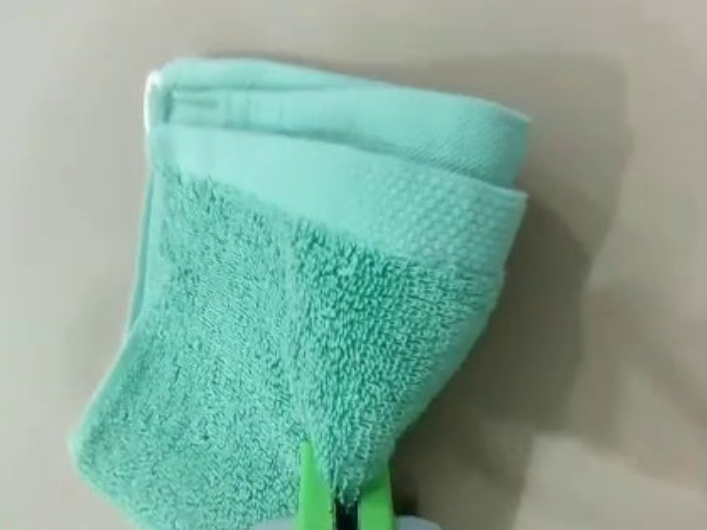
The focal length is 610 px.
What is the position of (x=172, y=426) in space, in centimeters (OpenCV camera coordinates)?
(-6.1, 5.4, 19.4)

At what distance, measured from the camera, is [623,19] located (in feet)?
0.48

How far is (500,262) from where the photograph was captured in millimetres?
124

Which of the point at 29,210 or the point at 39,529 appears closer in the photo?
the point at 29,210

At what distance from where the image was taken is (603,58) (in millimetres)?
151

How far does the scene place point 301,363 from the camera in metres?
0.14

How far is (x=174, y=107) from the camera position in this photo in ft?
0.65

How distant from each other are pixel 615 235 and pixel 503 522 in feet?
0.30

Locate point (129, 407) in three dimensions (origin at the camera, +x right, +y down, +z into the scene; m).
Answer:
(-0.082, 0.051, 0.208)

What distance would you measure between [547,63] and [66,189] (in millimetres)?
258

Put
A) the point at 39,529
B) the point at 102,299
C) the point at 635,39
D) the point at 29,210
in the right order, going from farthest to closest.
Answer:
1. the point at 39,529
2. the point at 29,210
3. the point at 102,299
4. the point at 635,39

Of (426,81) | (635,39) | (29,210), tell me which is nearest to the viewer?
(635,39)

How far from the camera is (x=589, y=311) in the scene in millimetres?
158

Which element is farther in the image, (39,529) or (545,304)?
(39,529)

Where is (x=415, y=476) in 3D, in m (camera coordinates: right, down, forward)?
(0.021, 0.069, 0.191)

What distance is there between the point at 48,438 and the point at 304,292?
289mm

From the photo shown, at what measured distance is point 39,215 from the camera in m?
0.33

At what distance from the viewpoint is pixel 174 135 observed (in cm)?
19.5

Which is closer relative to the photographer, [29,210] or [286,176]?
[286,176]

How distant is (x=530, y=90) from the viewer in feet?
0.54

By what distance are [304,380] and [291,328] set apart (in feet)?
0.05

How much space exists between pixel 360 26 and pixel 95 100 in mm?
165

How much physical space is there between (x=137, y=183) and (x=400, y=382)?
0.618 feet
